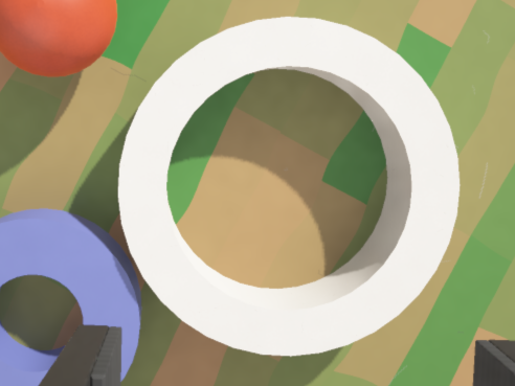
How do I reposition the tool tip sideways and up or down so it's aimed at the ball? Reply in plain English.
Just 2.3 in left and 3.0 in up.

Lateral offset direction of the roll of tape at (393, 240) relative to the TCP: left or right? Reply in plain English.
Easy: right.

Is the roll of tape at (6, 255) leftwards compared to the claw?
Yep.

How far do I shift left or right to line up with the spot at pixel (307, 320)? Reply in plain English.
Maybe 0.6 in right.

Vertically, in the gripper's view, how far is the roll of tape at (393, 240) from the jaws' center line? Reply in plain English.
Just 0.3 in up.

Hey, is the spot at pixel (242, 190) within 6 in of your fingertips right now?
Yep.

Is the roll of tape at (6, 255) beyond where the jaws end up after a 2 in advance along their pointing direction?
Yep.

